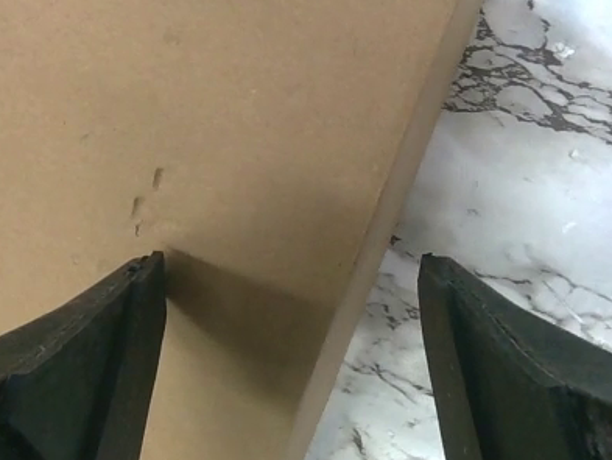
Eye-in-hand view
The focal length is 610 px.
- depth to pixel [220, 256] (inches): 5.8
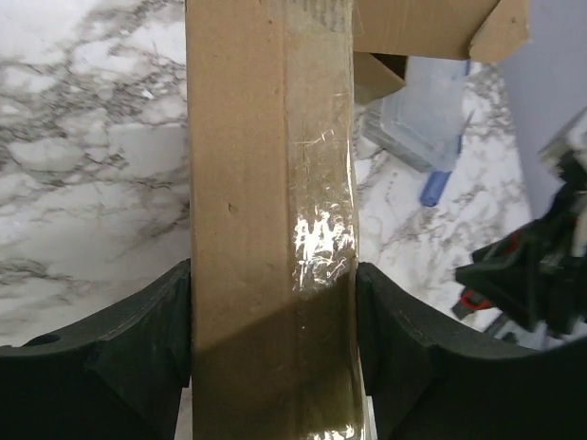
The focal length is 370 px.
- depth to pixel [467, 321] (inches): 21.4
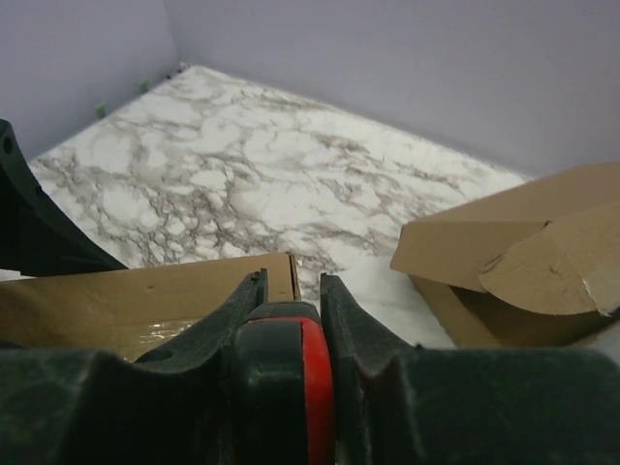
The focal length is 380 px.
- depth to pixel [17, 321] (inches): 8.3
